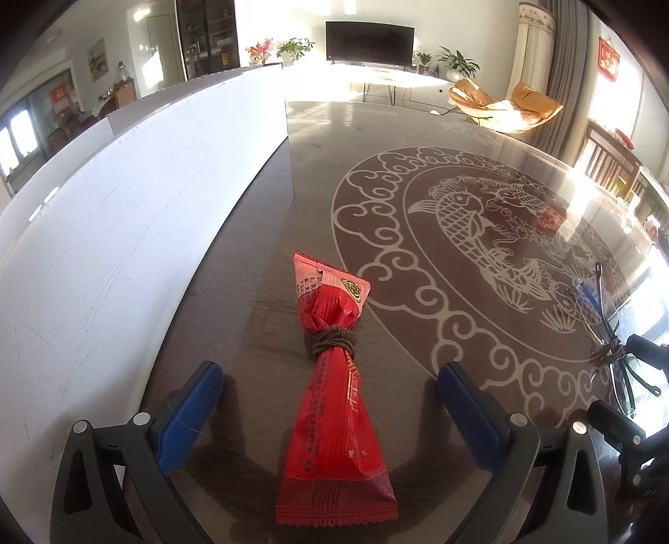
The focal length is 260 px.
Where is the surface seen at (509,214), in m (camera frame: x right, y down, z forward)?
(0.172, -0.072, 0.191)

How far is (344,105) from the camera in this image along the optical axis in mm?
384

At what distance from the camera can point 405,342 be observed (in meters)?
0.124

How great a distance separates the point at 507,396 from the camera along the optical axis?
0.102 metres

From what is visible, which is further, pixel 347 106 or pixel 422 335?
pixel 347 106

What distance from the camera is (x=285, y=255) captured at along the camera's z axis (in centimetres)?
15.9

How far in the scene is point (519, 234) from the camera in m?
0.174

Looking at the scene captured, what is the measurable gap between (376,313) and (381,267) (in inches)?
1.28

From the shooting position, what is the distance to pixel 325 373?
0.292 feet

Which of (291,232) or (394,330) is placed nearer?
(394,330)

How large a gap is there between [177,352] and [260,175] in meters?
0.176

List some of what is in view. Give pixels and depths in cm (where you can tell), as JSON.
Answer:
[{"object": "red snack packet", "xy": [335, 419], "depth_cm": 7.6}, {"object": "long white panel", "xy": [126, 230]}, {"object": "glasses", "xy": [602, 318]}]

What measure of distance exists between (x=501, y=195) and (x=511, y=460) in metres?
0.257

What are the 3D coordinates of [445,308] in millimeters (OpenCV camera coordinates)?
(67, 10, 135)

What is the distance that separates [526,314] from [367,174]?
17.7cm

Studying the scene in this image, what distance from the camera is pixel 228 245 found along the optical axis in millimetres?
167

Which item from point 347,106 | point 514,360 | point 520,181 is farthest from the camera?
point 347,106

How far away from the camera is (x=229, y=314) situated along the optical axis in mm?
134
